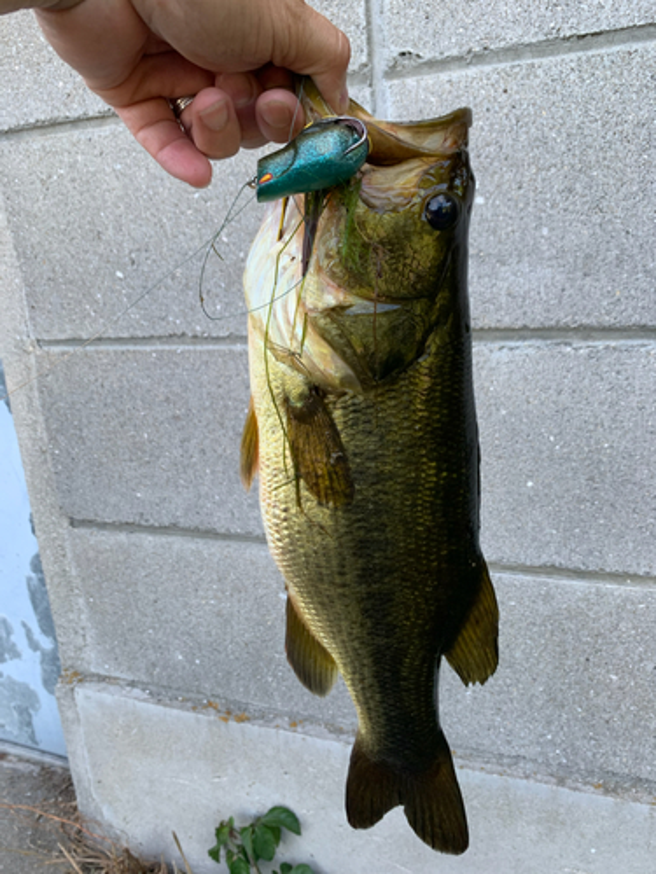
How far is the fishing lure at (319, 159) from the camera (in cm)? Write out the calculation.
Edge pixels: (256, 168), (368, 145)
Actual size ≈ 4.5 cm
Size in pixels = sqrt((368 - 256)^2 + (168 - 145)^2) = 114 px
Focal length ≈ 670 px
Depth = focal length * actual size / size in pixels = 670 * 4.5 / 114 = 26.4 cm
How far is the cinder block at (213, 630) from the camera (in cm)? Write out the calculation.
Edge pixels: (70, 532), (350, 732)
Actual size ≈ 37.4 cm
Size in pixels = sqrt((350 - 70)^2 + (732 - 532)^2) = 344 px
Depth = focal length * actual size / size in pixels = 670 * 37.4 / 344 = 72.8 cm
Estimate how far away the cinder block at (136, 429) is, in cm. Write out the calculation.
Edge pixels: (41, 404), (247, 404)
Actual size ≈ 20.8 cm
Size in pixels = 247 - 41 = 206 px
Depth = focal length * actual size / size in pixels = 670 * 20.8 / 206 = 67.7 cm
